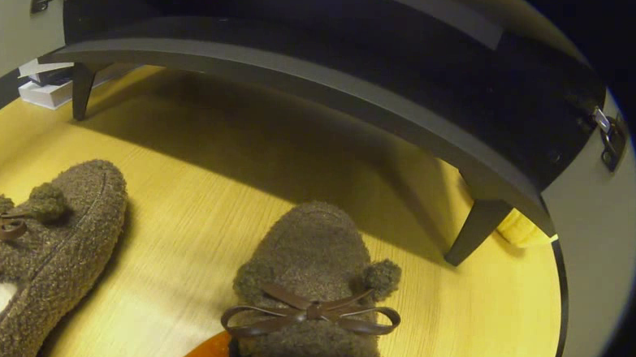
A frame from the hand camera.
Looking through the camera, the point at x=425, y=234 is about 26.8 centimeters away.
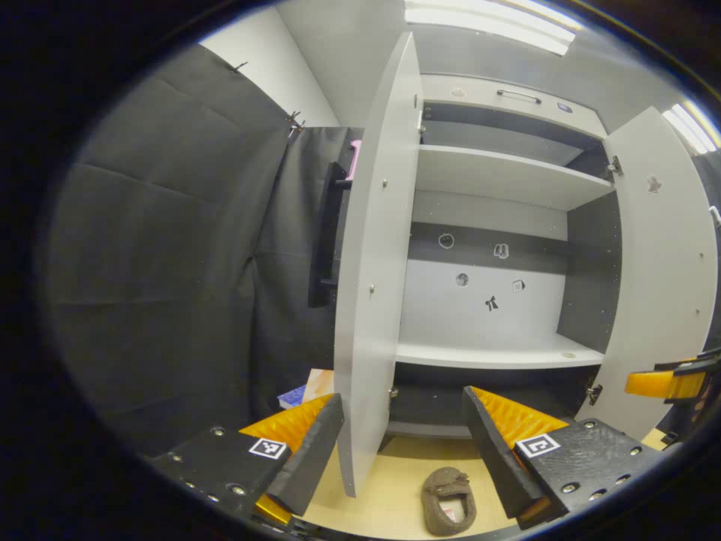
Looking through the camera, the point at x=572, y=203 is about 46.4 centimeters away.
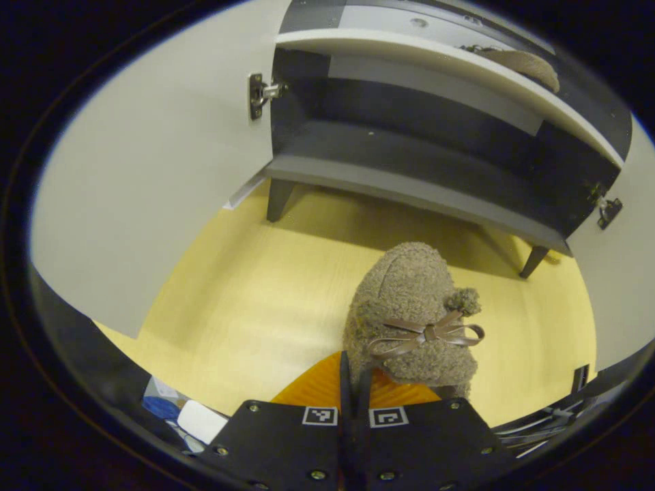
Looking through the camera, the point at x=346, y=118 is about 30.1 centimeters away.
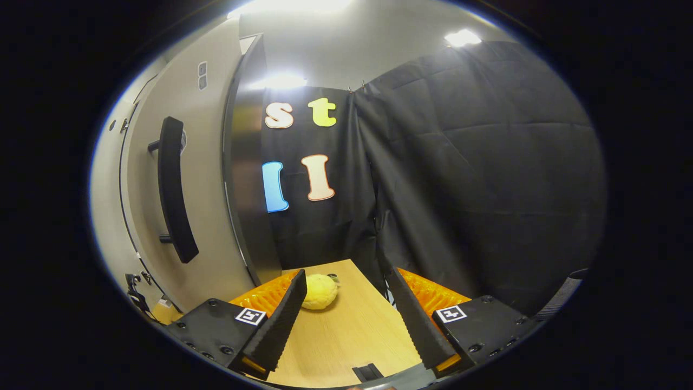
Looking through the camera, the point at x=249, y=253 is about 30.3 centimeters away.
